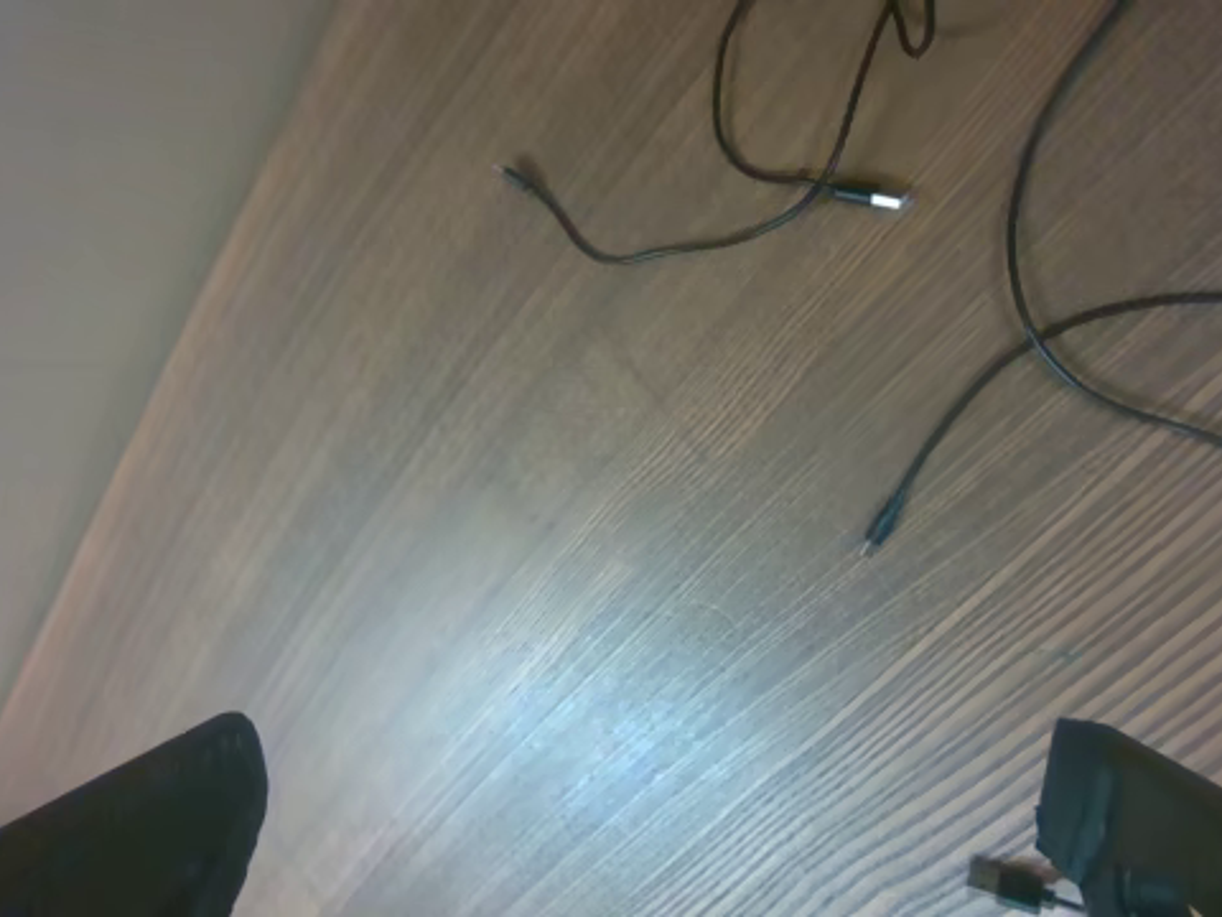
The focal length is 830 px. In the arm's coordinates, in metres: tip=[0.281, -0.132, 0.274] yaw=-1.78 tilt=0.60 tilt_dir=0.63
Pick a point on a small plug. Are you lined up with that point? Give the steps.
Small plug: pixel (1006, 877)
Going straight down, the gripper lands at: (974, 515)
Offset right in the picture ≈ 0.018 m
Offset up in the picture ≈ -0.155 m
Picture right, in the arm's axes = (cos(yaw), sin(yaw)) = (cos(-1.78), sin(-1.78)) = (-0.208, -0.978)
Picture up, in the arm's axes = (-sin(yaw), cos(yaw)) = (0.978, -0.208)
Move = offset right × picture right + offset up × picture up = 0.018 × (-0.208, -0.978) + (-0.155) × (0.978, -0.208) = (-0.155, 0.015) m
Goal = tip + move = (0.281, -0.132) + (-0.155, 0.015) = (0.126, -0.117) m
Distance to move = √((-0.155)² + 0.015²) = 0.156 m
Lined up (within 0.02 m)? 0.156 ≥ 0.02, so no
